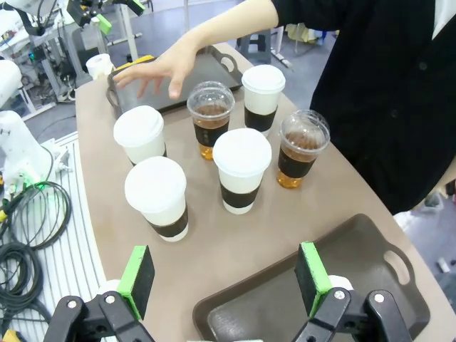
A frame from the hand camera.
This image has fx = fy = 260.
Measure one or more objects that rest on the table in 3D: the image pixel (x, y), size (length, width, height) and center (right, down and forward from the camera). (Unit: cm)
- clear plastic cup: [304, 135], [8.1, 7.0, 17.3], [13.1, -2.5, 47.9] cm

